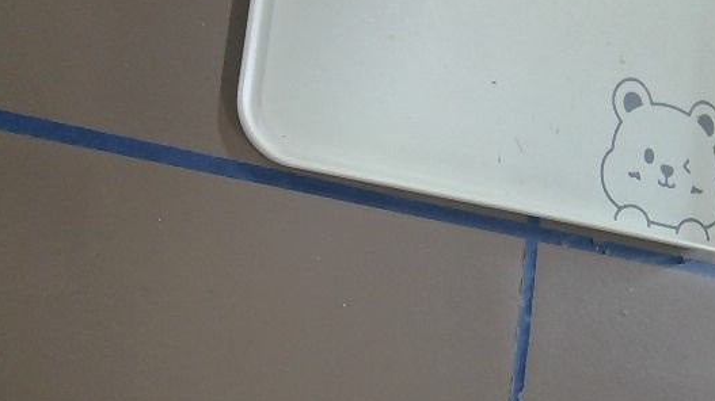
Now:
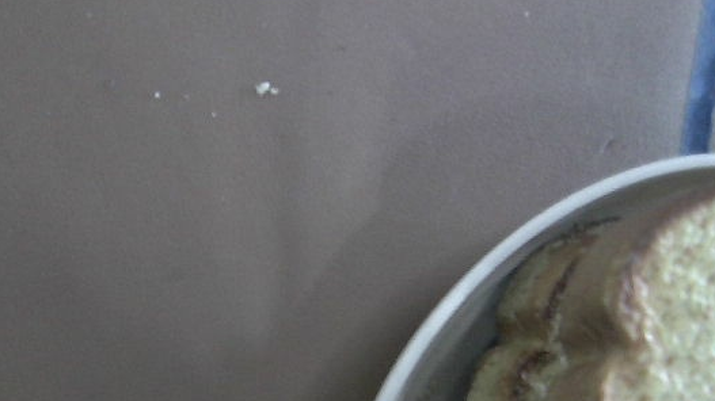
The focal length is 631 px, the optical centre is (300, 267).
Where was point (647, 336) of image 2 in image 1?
out of view
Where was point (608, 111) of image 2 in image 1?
out of view
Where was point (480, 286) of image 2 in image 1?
out of view
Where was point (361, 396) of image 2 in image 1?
out of view
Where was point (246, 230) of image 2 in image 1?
out of view
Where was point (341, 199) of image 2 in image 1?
out of view
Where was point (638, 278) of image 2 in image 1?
out of view
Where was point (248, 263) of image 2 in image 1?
out of view
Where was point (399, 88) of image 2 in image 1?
out of view
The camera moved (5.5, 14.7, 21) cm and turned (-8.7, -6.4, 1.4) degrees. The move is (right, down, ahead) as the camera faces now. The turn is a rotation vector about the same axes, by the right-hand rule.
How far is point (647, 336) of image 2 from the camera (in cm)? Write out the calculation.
Same point in image 1: out of view, so can't triangulate
Depth by eye ≈ 11.3 cm
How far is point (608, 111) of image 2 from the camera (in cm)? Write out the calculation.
Same point in image 1: out of view, so can't triangulate
Depth by eye ≈ 17.1 cm
